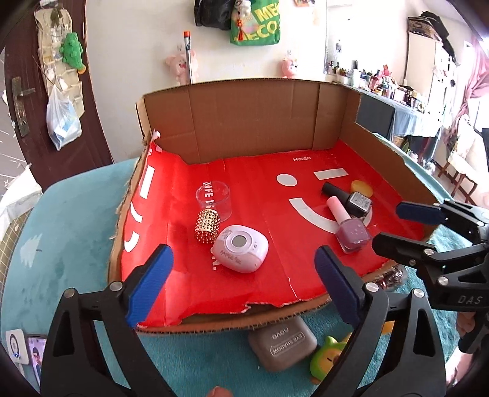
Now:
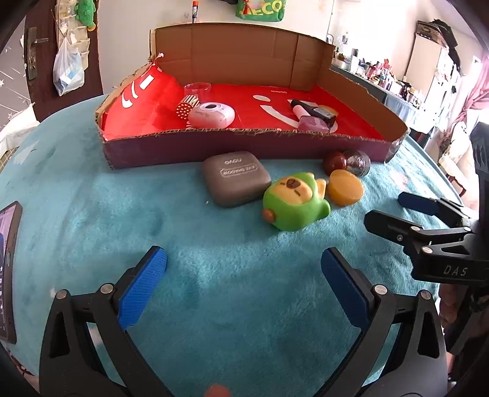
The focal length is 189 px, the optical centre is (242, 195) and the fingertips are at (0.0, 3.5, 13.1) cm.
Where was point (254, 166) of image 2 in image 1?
[301, 335]
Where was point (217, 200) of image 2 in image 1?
[269, 370]
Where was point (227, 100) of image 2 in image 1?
[249, 198]
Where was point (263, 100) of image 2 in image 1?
[289, 185]
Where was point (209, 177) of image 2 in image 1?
[258, 350]
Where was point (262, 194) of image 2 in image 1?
[308, 358]
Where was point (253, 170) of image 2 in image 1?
[301, 340]
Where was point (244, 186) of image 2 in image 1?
[293, 361]
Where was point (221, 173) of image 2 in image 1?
[271, 352]
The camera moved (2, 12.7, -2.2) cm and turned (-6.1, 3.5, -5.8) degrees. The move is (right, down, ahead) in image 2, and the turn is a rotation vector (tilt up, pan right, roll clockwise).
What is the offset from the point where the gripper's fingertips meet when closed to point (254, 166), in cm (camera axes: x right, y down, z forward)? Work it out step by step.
Match in image 1: (301, 335)
Lens distortion: too large to triangulate
Depth by eye ≈ 15.2 cm
Right of the camera = (x - centre x) · depth / focal length = (254 - 242) · 15.2 / 189 = 1.0 cm
Down from the camera = (y - centre y) · depth / focal length = (166 - 195) · 15.2 / 189 = -2.3 cm
From the fingertips = (right, down, depth) - fingertips = (1.0, -2.3, 15.2) - (0.0, 3.5, 13.1) = (1.0, -5.8, 2.1) cm
Between the fingers? no
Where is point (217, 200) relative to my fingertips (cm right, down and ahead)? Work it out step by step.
Match in image 1: (269, 370)
Lens distortion: too large to triangulate
Depth by eye ≈ 13.6 cm
Right of the camera = (x - centre x) · depth / focal length = (217 - 242) · 13.6 / 189 = -1.8 cm
Down from the camera = (y - centre y) · depth / focal length = (200 - 195) · 13.6 / 189 = 0.4 cm
From the fingertips = (right, down, depth) - fingertips = (-1.8, 0.4, 13.6) - (0.0, 3.5, 13.1) = (-1.8, -3.1, 0.5) cm
Between the fingers? no
